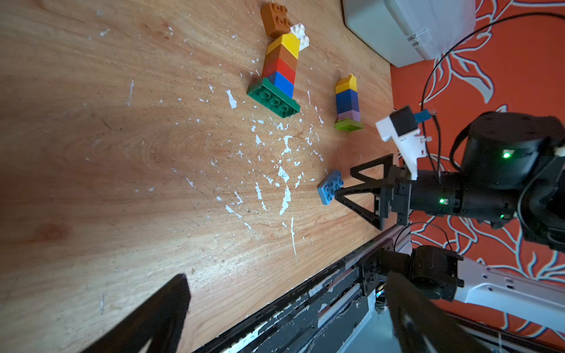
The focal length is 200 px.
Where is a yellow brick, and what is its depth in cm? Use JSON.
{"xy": [287, 39], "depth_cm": 25.8}
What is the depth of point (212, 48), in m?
0.21
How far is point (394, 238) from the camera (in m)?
0.56
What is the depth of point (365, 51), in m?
0.53
